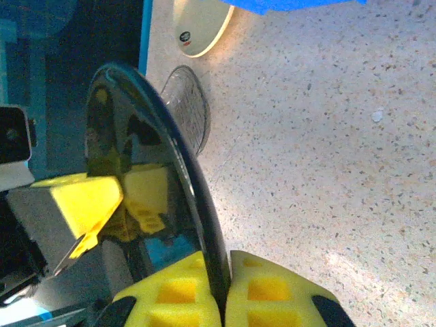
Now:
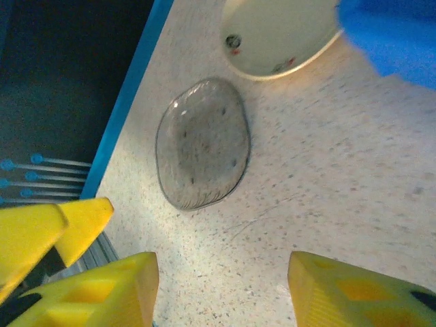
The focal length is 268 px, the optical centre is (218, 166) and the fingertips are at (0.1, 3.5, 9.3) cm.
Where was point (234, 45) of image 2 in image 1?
[185, 40]
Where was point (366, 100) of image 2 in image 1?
[266, 37]
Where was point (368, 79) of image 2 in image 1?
[264, 21]
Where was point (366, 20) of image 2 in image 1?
out of view
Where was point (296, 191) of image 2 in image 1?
[243, 126]
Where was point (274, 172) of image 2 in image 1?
[229, 119]
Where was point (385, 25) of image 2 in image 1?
out of view
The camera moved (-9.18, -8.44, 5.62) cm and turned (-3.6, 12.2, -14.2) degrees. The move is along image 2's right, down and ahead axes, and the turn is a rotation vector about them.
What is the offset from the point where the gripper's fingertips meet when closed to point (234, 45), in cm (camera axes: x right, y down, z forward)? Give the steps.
Same point in image 1: (185, 40)
Lens distortion: small
With the camera's turn undone = (185, 40) rotated by (3.6, -12.2, 14.2) degrees = (160, 2)
Disparity in x = 160 - 234 = -74 px
Pixels from centre = 160 - 218 = -58 px
Depth = (focal length * move right - pixels from centre * move ahead) / disparity = (268 * (-9.18) - (-58) * 5.62) / (-74) = (-2460.24 - (-325.96)) / (-74) = -2134.28 / (-74) = 28.8 cm
Right of the camera = (x - centre x) * depth / focal length = (234 - 218) * 28.8 / 268 = 1.7 cm
Down from the camera = (y - centre y) * depth / focal length = (45 - 166) * 28.8 / 268 = -13.0 cm
From the fingertips = (right, down, depth) - fingertips = (1.7, -13.0, 28.8) - (0.1, 3.5, 9.3) = (1.6, -16.5, 19.5) cm
Between the fingers? no
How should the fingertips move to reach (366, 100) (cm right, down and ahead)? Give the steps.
Same point in image 1: (266, 37)
Lens distortion: small
With the camera's turn undone = (266, 37) rotated by (3.6, -12.2, 14.2) degrees = (242, 29)
Disparity in x = 242 - 366 = -124 px
Pixels from centre = 242 - 218 = 24 px
Depth = (focal length * move right - pixels from centre * move ahead) / disparity = (268 * (-9.18) - 24 * 5.62) / (-124) = (-2460.24 - 134.88) / (-124) = -2595.12 / (-124) = 20.9 cm
Right of the camera = (x - centre x) * depth / focal length = (366 - 218) * 20.9 / 268 = 11.5 cm
Down from the camera = (y - centre y) * depth / focal length = (100 - 166) * 20.9 / 268 = -5.1 cm
From the fingertips = (right, down, depth) - fingertips = (11.5, -5.1, 20.9) - (0.1, 3.5, 9.3) = (11.4, -8.6, 11.6) cm
Between the fingers? no
